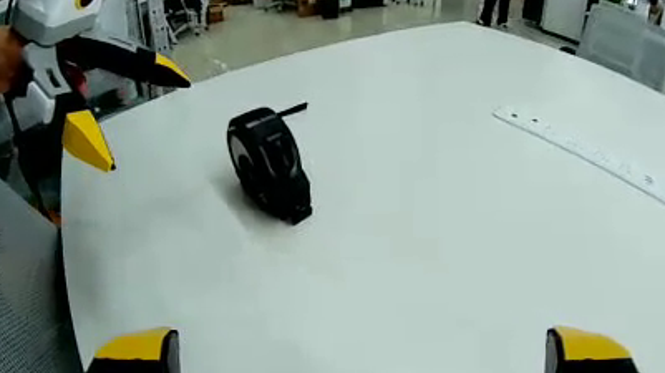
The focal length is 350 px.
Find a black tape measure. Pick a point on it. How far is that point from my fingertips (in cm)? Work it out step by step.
Where the fingertips would meet: pixel (377, 329), depth ~ 12.5 cm
Black tape measure: pixel (262, 145), depth ~ 28.8 cm
Forward = object depth - fingertip depth = 28.8 - 12.5 = 16.3 cm
Right of the fingertips ~ -9.2 cm
Down from the fingertips ~ -8.2 cm
Straight-line distance = sqrt(forward**2 + right**2 + down**2) = sqrt(16.3**2 + (-9.2)**2 + (-8.2)**2) = 20.4 cm
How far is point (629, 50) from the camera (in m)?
1.132
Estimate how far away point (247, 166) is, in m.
0.307
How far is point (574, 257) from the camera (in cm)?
27.6
